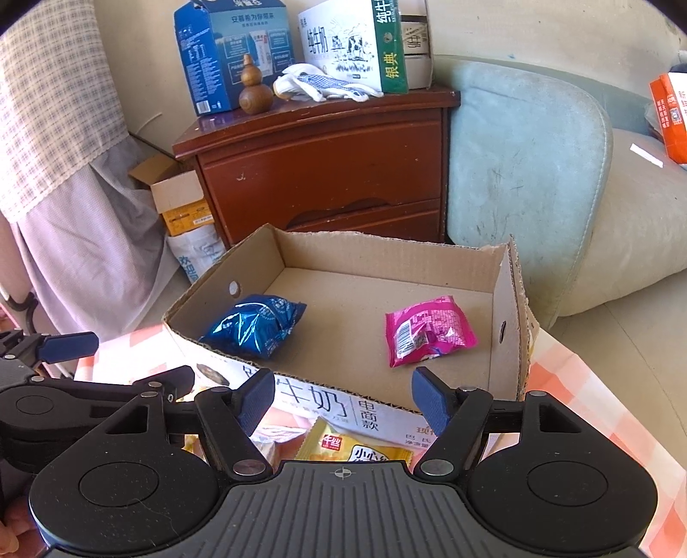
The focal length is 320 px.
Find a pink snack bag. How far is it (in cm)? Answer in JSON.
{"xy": [430, 331], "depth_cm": 26.3}
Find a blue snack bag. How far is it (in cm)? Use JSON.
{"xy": [258, 324], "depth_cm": 26.2}
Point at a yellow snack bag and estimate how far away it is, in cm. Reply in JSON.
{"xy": [357, 449], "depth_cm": 22.1}
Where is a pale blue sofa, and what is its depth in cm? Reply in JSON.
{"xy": [524, 163], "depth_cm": 36.1}
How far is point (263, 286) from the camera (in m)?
0.384
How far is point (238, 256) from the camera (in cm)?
34.3
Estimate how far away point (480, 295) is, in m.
0.334
